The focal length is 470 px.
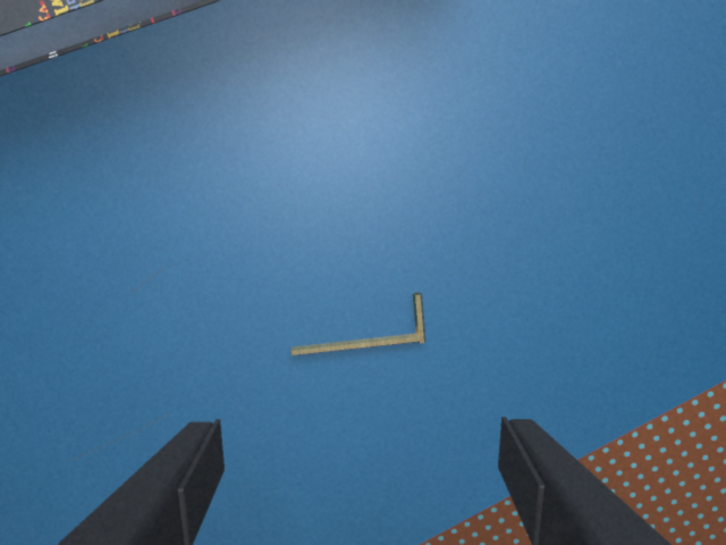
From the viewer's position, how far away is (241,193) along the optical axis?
6.91 inches

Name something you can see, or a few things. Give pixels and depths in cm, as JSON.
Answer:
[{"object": "hex key", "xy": [376, 341], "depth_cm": 18.8}]

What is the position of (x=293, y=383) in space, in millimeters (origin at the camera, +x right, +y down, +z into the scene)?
(-29, 46, 196)

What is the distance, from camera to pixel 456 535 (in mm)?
1251

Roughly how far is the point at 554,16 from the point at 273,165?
110 millimetres

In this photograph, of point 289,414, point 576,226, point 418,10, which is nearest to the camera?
point 418,10

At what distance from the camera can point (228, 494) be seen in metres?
0.21

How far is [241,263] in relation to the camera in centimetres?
18.3

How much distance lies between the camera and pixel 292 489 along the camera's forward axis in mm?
210

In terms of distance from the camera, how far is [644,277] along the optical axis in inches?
7.31

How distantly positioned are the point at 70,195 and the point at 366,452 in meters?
0.16

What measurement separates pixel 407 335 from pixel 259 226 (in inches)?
2.86

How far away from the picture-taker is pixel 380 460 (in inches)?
8.13

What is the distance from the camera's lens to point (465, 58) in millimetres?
164

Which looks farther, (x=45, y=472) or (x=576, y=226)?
(x=45, y=472)

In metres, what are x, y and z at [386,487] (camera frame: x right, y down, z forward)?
(0.010, 0.096, 0.210)

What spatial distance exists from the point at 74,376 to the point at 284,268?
100mm

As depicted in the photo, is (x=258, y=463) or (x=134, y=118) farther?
(x=258, y=463)
